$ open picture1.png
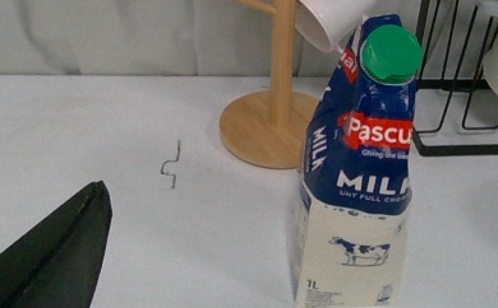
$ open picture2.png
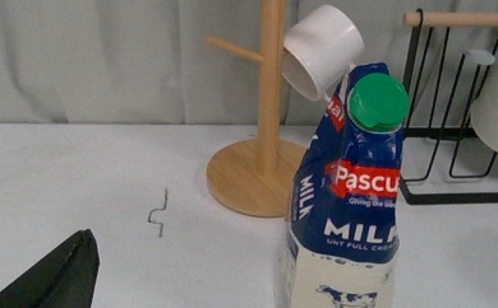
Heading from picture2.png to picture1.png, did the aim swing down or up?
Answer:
down
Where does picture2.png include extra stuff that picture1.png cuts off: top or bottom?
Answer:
top
